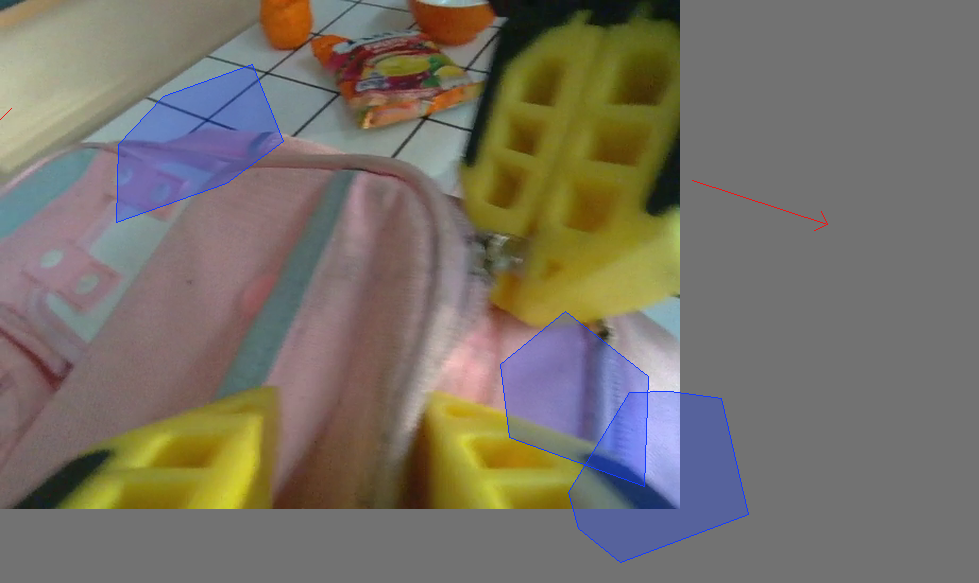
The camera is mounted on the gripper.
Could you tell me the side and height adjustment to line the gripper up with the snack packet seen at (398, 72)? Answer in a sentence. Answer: The horizontal and vertical correction to target the snack packet seen at (398, 72) is 5.4 cm to the right and 5.3 cm up.
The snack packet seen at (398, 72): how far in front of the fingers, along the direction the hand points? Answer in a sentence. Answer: Projected onto the approach axis, the distance from the fingertips to the snack packet seen at (398, 72) comes to 36.4 cm.
